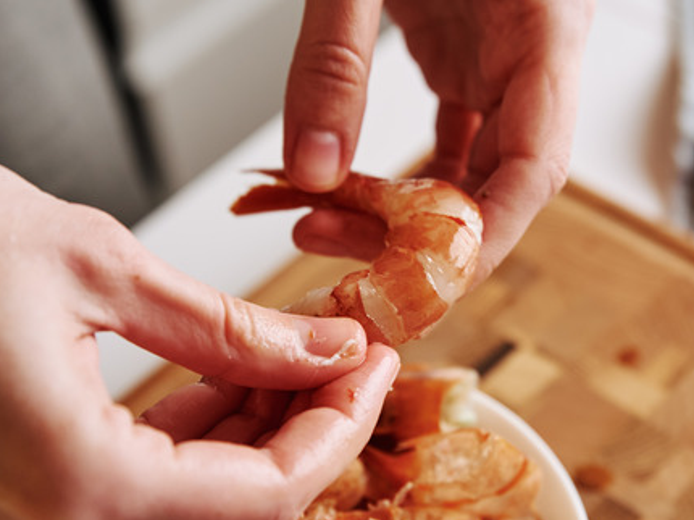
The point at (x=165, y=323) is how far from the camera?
31 cm
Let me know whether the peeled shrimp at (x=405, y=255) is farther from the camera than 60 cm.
No
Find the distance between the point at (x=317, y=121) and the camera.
37 cm
